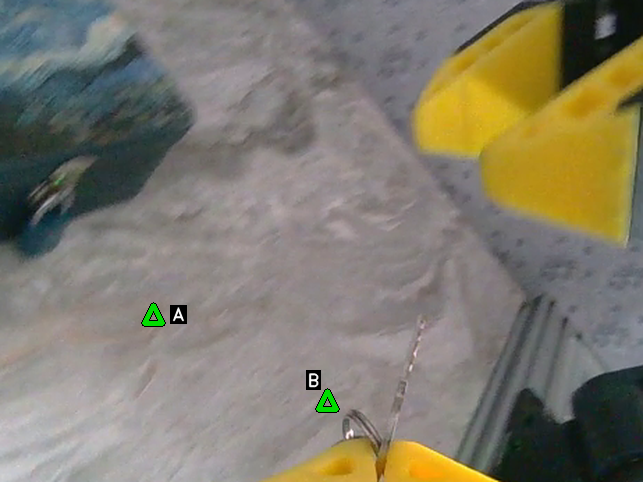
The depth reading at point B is 0.37 meters.
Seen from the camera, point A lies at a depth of 0.33 meters.
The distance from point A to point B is 0.13 meters.
